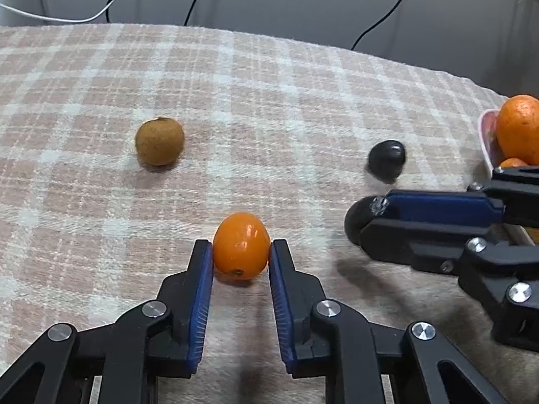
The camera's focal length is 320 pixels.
In a horizontally flipped copy of this photo, which side would the small brown fruit seen at column 160, row 139 be on compared with the dark fruit seen at column 388, row 158, right or left?
right
If a tape measure were stretched from the dark fruit seen at column 388, row 158 to the small brown fruit seen at column 160, row 139, which way would it unroll in the image, left or right?
left
